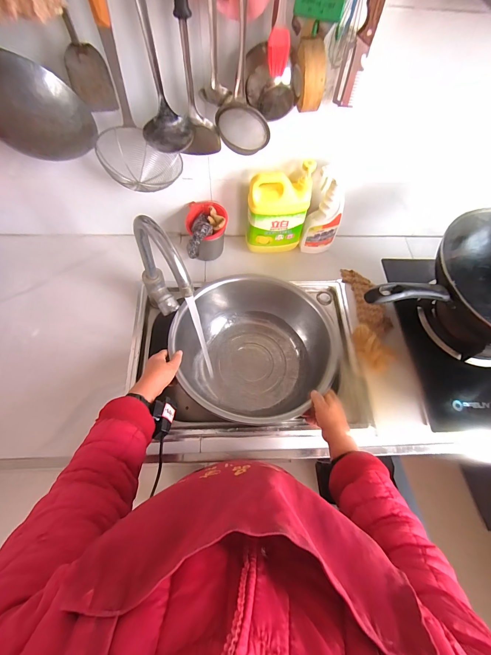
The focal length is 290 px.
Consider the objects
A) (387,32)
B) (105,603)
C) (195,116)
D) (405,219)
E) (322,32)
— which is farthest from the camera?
(405,219)

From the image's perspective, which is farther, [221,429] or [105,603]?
[221,429]

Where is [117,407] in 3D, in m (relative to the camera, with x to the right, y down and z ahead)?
(-0.201, 0.126, 0.461)

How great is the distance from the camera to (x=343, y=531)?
0.230m

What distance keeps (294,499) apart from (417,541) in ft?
0.731

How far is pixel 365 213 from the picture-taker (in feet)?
2.550

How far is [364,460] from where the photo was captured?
1.453 feet

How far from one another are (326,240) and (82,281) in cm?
68.3

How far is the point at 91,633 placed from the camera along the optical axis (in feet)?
0.478

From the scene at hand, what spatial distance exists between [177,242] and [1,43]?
0.466 m

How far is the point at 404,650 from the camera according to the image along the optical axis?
156 millimetres

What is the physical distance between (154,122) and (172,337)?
0.393m

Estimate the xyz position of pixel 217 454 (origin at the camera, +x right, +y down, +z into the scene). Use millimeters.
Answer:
(-56, 259, 599)

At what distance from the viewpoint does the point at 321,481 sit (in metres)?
0.498

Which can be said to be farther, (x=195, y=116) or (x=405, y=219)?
(x=405, y=219)

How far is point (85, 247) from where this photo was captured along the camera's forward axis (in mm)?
800

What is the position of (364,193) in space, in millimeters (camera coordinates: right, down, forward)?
(307, -346, 757)

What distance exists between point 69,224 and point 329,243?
29.26 inches

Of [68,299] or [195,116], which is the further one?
[68,299]

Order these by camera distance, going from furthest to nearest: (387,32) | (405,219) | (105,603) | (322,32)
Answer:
1. (405,219)
2. (387,32)
3. (322,32)
4. (105,603)

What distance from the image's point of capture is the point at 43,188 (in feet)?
2.572

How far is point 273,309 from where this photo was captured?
0.737 m

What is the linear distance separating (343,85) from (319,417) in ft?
1.839
